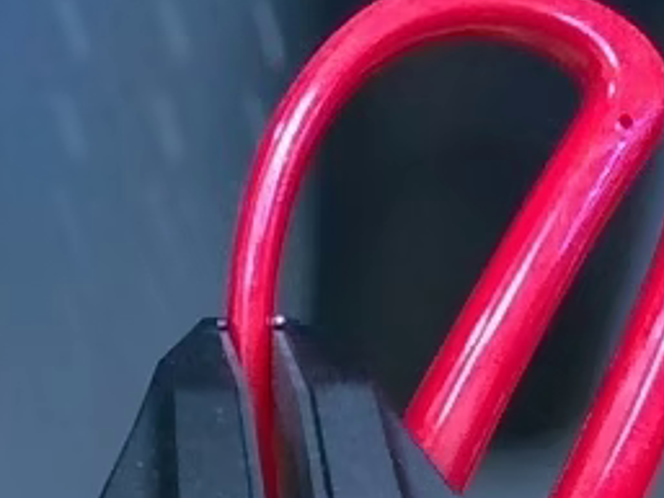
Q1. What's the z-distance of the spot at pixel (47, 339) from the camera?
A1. 247 millimetres

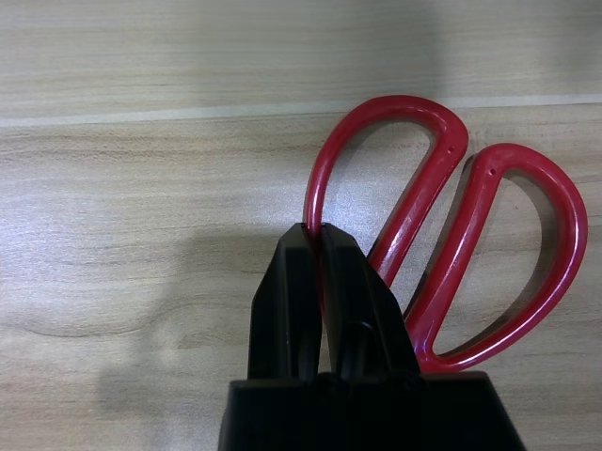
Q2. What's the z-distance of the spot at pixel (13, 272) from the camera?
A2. 152 millimetres

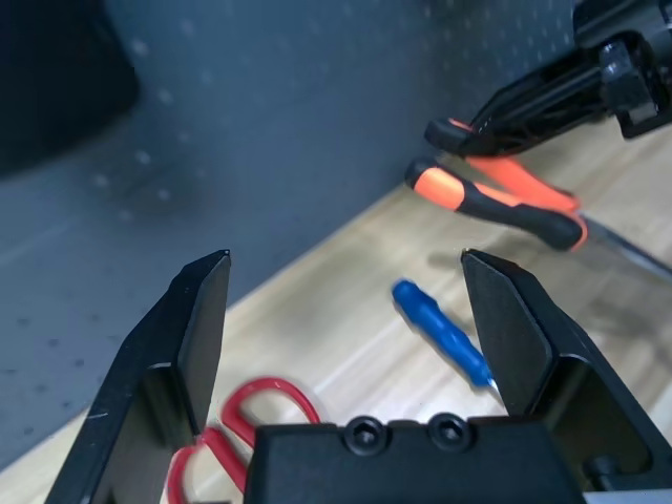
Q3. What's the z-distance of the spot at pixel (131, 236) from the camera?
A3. 232 millimetres

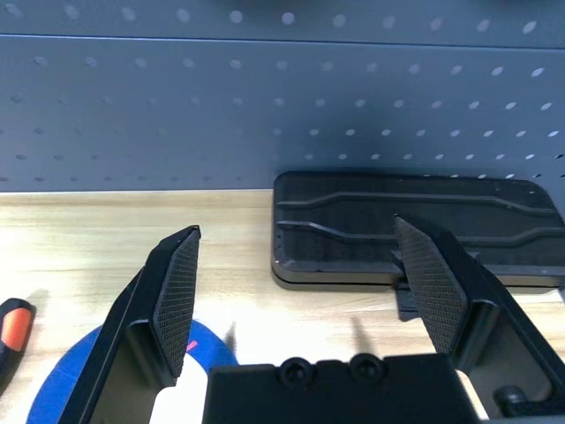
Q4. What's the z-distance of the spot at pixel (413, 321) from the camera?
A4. 273 millimetres

